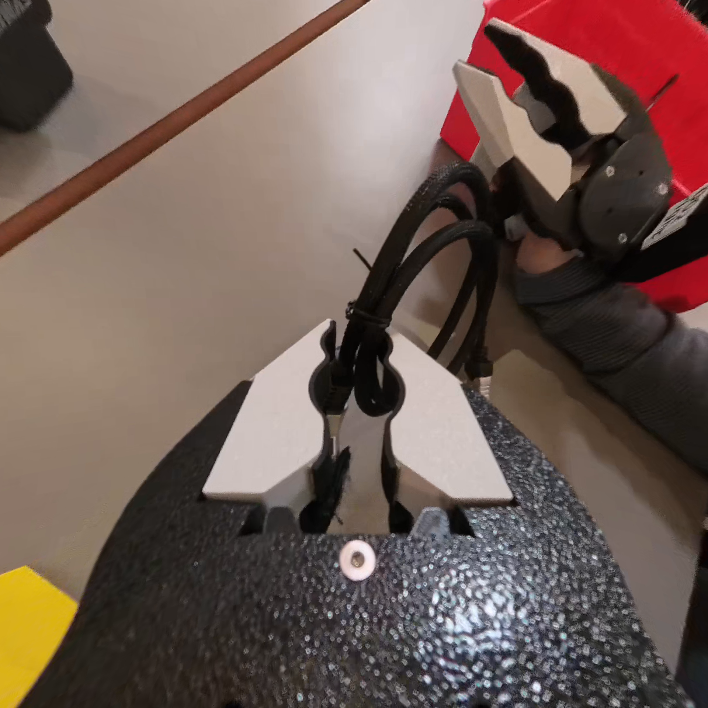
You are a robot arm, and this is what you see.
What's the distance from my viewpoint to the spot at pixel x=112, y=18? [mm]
272
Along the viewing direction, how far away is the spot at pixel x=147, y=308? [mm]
216
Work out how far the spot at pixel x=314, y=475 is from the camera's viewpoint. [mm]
70
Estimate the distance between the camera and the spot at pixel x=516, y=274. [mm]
257
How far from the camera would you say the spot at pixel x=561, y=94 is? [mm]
183
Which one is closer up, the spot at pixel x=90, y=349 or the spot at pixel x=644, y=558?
spot at pixel x=90, y=349
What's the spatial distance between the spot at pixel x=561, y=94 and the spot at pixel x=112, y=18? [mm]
390
